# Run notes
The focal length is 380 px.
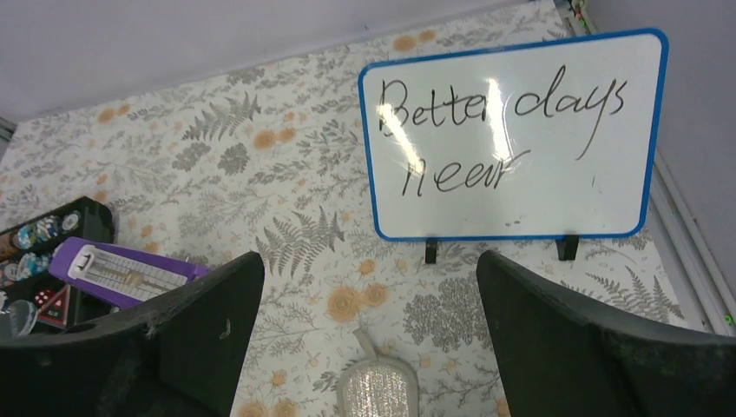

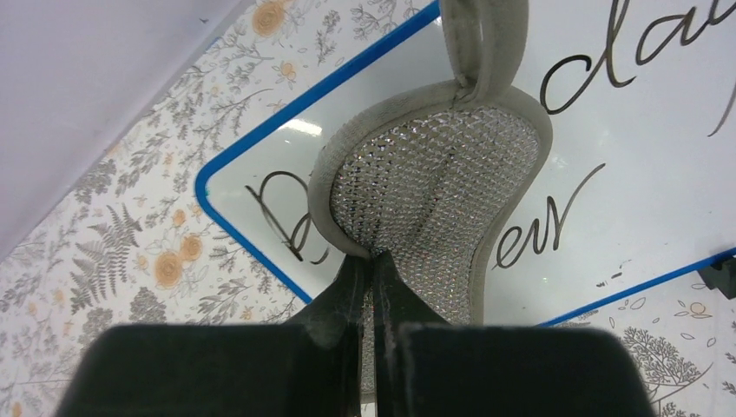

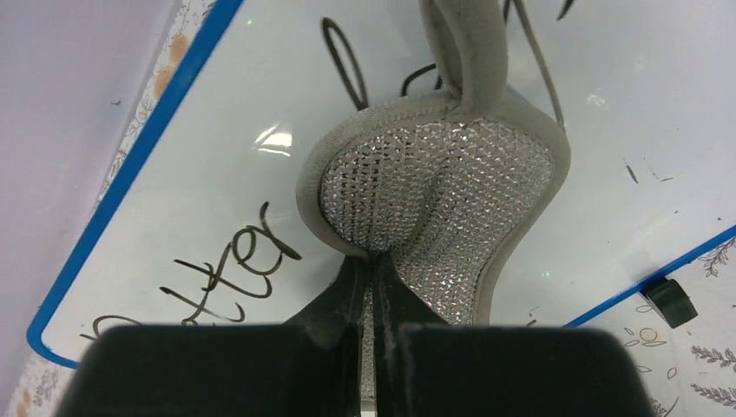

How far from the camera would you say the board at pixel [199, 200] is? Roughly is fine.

5 in

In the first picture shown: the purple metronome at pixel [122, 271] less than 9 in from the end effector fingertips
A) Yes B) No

B

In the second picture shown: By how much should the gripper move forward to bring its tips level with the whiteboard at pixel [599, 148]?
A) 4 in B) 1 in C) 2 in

C

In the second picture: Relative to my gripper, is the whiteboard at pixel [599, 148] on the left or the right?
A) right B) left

A

